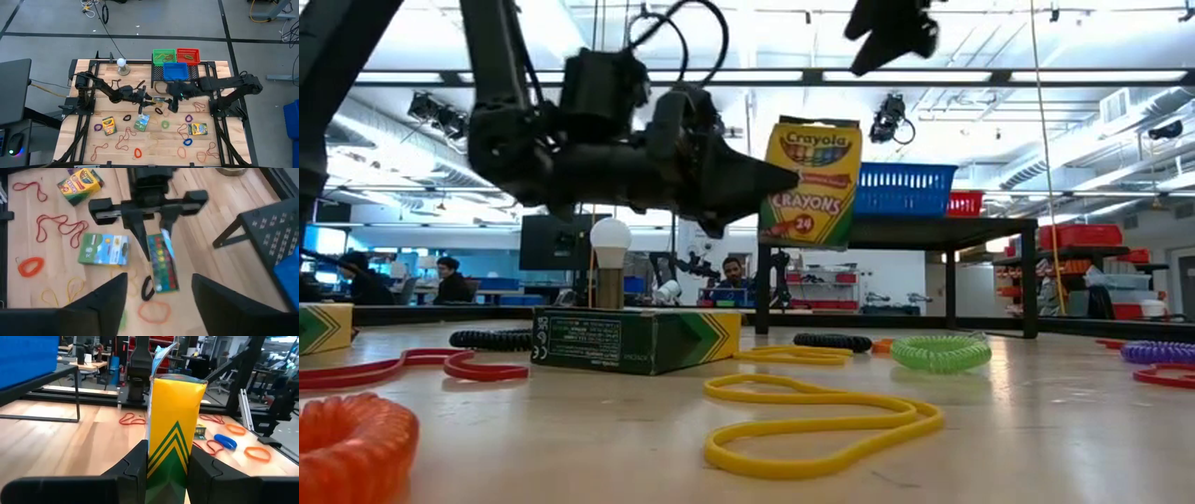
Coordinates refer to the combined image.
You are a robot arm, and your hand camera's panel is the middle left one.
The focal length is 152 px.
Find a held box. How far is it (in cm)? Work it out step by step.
Location: (162, 263)
Opposite edges: (156, 234), (167, 292)
Apparent span = sqrt((167 - 156)^2 + (292 - 234)^2) = 59 px
Actual span ≈ 8.4 cm
Distance from the camera = focal length * actual span / apparent span = 152 * 8.4 / 59 = 21.6 cm
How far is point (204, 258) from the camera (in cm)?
35.3
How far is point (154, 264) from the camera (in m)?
0.213
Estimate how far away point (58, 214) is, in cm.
42.1
